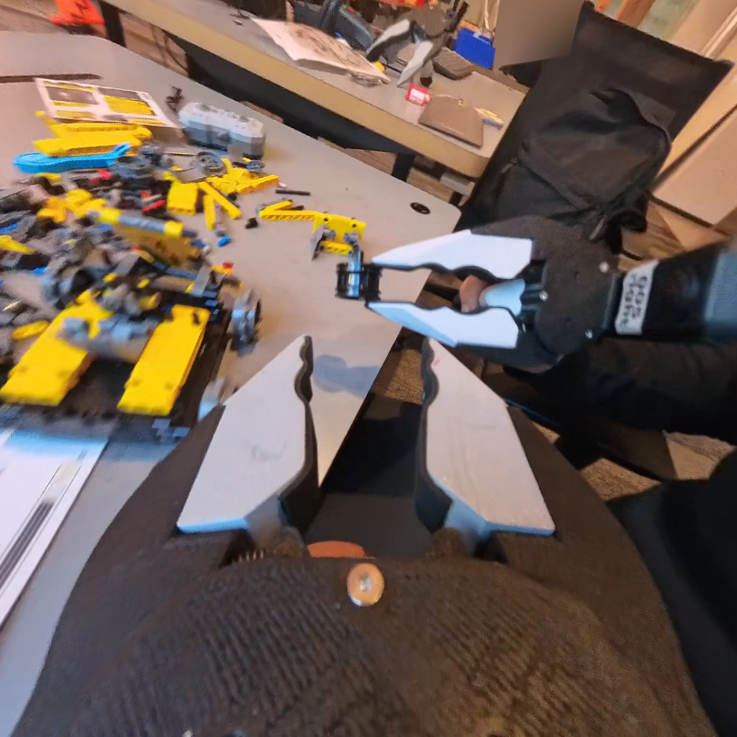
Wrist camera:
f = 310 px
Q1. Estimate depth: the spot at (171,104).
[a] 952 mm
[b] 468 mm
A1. [b] 468 mm

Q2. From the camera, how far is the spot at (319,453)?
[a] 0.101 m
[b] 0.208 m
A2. [b] 0.208 m

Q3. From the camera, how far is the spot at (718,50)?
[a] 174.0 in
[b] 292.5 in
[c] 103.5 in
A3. [a] 174.0 in

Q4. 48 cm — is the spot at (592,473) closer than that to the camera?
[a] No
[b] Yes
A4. [a] No

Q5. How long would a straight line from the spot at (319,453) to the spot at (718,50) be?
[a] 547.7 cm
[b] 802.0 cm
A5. [b] 802.0 cm

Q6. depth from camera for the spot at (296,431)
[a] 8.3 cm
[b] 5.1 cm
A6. [a] 8.3 cm

